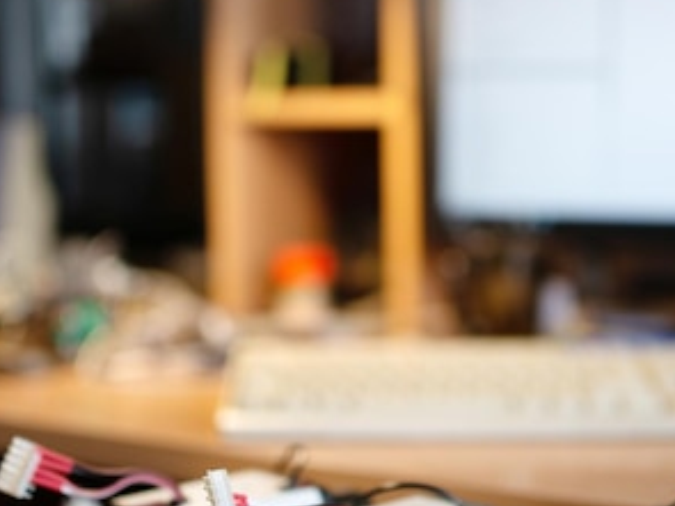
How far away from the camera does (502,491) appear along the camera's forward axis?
856 mm

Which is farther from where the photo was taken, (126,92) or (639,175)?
(126,92)

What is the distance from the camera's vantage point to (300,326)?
1407mm

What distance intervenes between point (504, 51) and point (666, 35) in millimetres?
165

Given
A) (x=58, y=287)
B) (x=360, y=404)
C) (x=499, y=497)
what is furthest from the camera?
(x=58, y=287)

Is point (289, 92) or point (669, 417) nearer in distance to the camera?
point (669, 417)

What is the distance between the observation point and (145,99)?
1946 mm

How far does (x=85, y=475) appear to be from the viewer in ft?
2.17

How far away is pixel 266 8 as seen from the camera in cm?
158

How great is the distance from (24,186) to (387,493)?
1.09 m

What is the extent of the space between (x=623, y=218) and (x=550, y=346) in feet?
0.55

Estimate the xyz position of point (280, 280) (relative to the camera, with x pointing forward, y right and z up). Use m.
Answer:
(1.50, -0.07, -0.03)

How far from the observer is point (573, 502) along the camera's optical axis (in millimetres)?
826

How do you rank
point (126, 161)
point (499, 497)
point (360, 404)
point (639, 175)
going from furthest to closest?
point (126, 161), point (639, 175), point (360, 404), point (499, 497)

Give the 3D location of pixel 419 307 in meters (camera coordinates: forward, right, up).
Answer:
(1.44, 0.09, -0.06)

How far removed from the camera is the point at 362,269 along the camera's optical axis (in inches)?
65.4

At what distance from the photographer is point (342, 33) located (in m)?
1.75

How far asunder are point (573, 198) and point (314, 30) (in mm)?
532

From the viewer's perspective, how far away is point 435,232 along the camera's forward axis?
4.73ft

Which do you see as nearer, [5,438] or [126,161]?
[5,438]

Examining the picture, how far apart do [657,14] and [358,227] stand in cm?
57

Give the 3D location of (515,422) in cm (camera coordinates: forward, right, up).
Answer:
(99, 14, -13)

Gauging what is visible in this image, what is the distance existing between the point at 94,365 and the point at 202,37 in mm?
699
